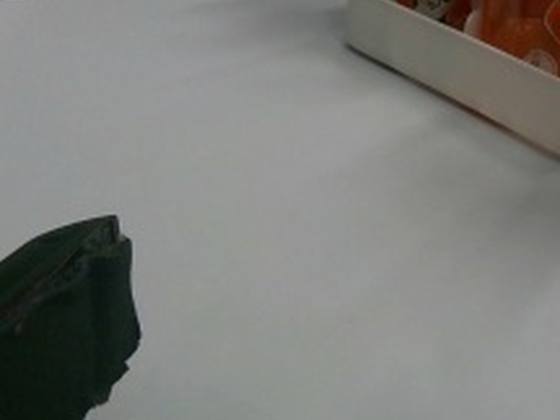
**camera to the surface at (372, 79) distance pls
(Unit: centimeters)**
41.0 centimeters

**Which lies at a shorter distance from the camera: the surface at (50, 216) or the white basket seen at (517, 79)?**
The surface at (50, 216)

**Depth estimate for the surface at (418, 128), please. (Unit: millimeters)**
364 millimeters

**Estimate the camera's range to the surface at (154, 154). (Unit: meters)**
0.299 meters

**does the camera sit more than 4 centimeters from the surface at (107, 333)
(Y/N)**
Y

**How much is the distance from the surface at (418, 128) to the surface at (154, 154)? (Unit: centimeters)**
17.0 centimeters

